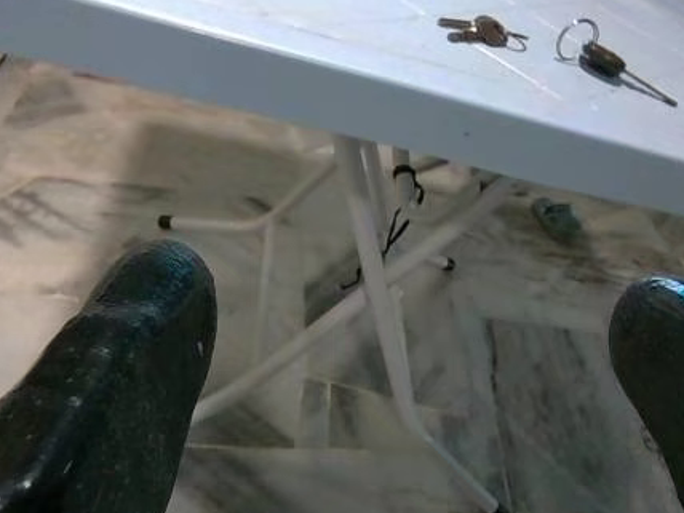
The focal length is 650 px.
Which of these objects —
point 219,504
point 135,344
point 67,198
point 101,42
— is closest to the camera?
point 135,344

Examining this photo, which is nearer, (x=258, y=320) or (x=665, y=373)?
(x=665, y=373)

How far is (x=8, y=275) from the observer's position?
42.04 inches

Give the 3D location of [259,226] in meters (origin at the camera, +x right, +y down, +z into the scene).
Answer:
(-0.154, -0.056, 1.253)

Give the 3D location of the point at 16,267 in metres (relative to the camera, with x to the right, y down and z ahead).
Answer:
(-0.526, 0.019, 1.082)

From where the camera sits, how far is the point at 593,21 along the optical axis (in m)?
0.532

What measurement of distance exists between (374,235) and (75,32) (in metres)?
0.412

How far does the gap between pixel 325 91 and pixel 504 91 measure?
108mm

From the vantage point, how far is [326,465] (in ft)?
3.196

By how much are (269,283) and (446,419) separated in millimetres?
396

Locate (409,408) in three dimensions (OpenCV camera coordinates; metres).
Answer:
(0.096, 0.212, 0.897)

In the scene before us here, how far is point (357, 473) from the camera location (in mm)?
979

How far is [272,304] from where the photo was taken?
3.812 ft

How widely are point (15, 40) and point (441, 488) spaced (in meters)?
0.874

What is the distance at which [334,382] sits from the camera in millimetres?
1084

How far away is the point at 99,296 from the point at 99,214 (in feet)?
3.939

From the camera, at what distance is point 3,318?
3.319 feet

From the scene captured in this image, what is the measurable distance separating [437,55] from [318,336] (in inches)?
20.21

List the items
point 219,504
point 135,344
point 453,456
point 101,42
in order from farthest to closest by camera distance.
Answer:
1. point 453,456
2. point 219,504
3. point 101,42
4. point 135,344

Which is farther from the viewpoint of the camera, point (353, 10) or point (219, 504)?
point (219, 504)

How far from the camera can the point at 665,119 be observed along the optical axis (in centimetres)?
42.4

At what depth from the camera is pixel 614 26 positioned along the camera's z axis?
1.767 ft

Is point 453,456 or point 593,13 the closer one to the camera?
point 593,13
